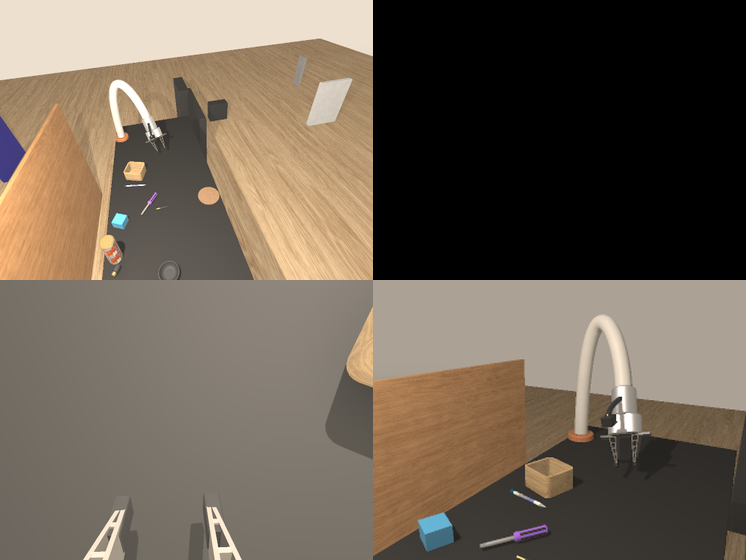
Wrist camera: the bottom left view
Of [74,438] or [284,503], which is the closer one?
[284,503]

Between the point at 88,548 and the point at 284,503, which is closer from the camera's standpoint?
the point at 284,503

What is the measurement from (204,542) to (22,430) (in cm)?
19.2

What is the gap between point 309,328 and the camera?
149mm

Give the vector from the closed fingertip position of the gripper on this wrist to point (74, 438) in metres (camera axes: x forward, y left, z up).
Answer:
(0.068, 0.089, 0.030)

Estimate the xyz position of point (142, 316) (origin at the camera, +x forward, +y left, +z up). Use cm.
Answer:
(17.6, 3.7, 8.6)

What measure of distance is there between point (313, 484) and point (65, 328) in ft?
0.79

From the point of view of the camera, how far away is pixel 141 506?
0.17 meters

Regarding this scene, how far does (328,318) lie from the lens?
0.15m

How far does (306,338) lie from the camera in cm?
14.9

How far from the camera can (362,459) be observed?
5.50 inches

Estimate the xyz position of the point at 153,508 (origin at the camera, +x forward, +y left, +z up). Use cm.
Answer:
(16.9, 2.7, -7.1)

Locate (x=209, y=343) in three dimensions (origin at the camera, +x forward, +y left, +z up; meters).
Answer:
(0.163, -0.017, 0.060)

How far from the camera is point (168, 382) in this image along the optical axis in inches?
6.67

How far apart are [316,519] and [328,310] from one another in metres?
0.14

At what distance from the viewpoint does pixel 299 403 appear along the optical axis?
0.15m

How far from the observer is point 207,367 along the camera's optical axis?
0.16 m

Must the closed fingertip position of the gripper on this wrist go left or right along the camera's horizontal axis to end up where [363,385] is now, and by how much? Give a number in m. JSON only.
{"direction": "right", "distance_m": 0.129}

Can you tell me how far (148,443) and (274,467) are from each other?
9.8 cm

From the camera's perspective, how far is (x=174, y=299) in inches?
6.70

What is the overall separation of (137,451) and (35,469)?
0.10m

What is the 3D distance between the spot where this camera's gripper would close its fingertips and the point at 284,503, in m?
0.09

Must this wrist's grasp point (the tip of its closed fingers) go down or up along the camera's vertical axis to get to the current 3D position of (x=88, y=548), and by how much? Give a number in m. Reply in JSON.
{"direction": "down", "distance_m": 0.063}

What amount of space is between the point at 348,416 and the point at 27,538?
0.28m
